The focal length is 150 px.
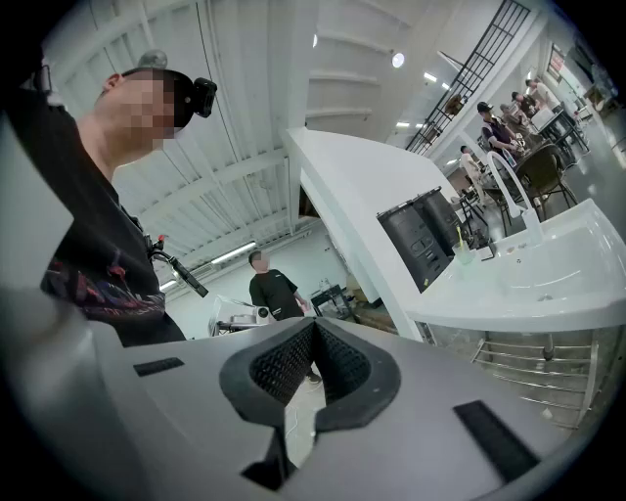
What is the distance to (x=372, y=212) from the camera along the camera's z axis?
3.888 feet

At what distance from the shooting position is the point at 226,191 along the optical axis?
2.068 m

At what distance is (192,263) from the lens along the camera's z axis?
3.170 meters

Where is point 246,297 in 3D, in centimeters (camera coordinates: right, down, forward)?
(-199.2, 152.7, 398.8)

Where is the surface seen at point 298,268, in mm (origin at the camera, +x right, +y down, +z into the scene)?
(-488, 689, 4452)

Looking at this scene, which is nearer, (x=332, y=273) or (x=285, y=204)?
(x=285, y=204)

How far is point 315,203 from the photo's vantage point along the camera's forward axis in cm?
229.5

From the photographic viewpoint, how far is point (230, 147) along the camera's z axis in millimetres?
1472

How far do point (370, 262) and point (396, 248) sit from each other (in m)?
0.507

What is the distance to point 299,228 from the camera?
4642 millimetres

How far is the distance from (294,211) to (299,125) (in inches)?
79.07

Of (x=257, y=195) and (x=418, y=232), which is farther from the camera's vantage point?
(x=257, y=195)

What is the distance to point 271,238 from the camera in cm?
451.8

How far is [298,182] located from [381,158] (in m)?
1.918

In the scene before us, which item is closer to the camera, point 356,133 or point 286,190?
point 286,190

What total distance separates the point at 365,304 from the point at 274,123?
2905 mm

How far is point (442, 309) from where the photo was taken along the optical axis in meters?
0.370
